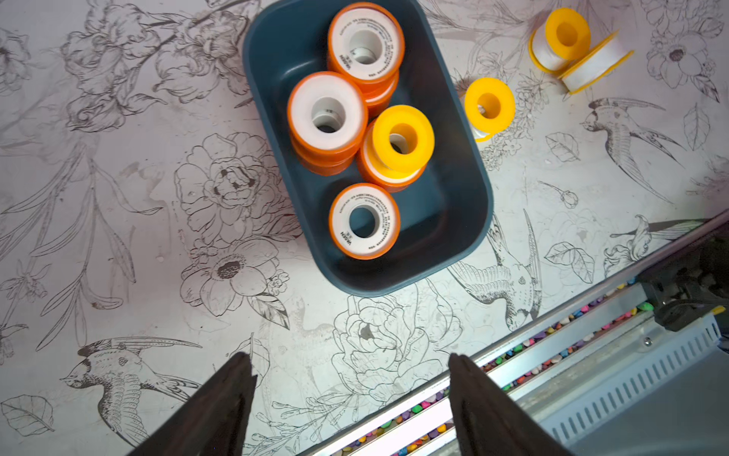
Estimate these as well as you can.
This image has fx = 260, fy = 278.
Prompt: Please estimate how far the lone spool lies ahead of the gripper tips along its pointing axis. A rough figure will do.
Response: ~245 mm

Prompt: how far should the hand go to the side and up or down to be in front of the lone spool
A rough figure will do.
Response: right: 151 mm, up: 70 mm

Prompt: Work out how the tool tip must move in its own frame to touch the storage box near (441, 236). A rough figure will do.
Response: right: 93 mm, down: 45 mm, forward: 171 mm

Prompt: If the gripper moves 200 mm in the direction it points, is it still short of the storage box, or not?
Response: no

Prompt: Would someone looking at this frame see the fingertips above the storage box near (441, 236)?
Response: no

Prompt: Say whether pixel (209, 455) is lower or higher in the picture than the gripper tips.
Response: lower

